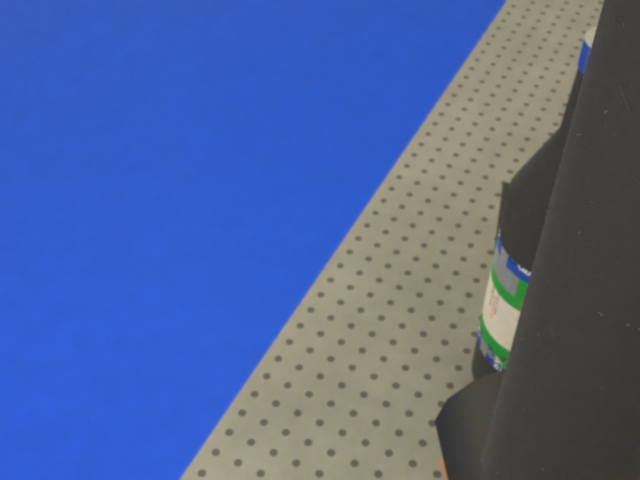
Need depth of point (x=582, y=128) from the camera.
26.7 cm.
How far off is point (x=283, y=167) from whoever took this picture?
224.4 cm.
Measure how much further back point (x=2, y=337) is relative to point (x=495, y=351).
124.0 cm.
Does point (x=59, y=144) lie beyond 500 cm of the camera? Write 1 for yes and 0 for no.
0
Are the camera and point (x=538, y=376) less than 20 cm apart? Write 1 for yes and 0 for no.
0
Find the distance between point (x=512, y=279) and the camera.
55.6 cm.
